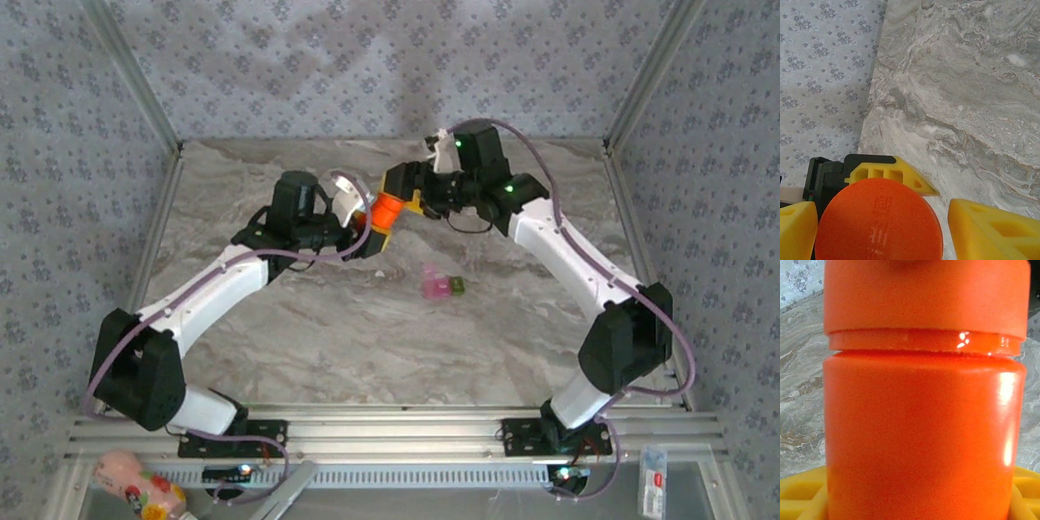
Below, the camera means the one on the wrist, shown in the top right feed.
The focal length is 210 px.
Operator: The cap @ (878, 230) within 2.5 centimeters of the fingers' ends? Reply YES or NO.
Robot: YES
